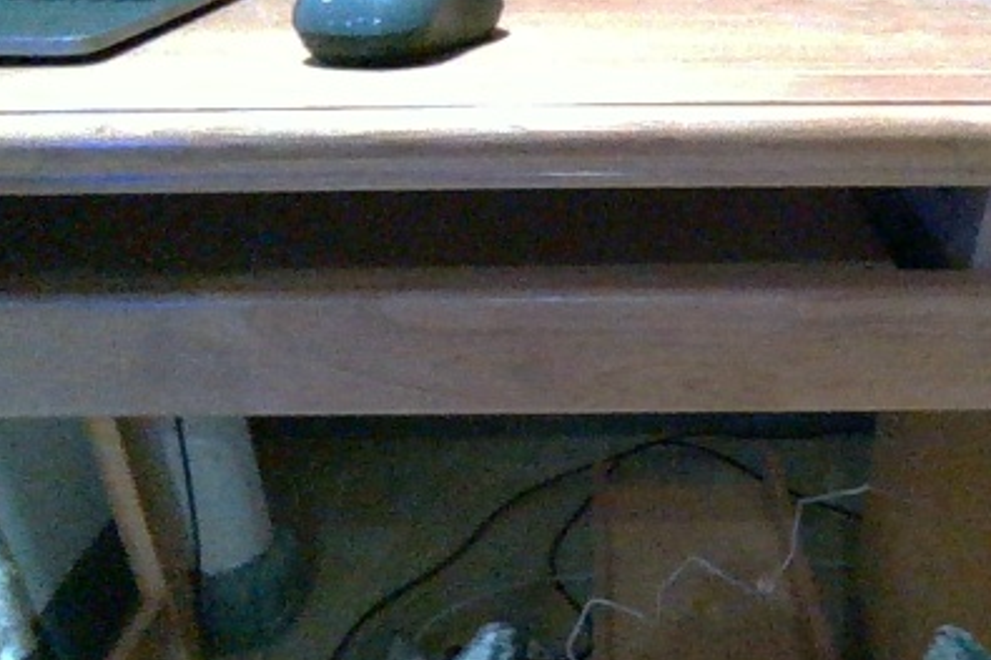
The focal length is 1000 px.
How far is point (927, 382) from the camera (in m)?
0.355
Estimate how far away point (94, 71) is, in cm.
36.6
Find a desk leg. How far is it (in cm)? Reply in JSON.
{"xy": [156, 535], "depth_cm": 118.1}
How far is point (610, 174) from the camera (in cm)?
31.5
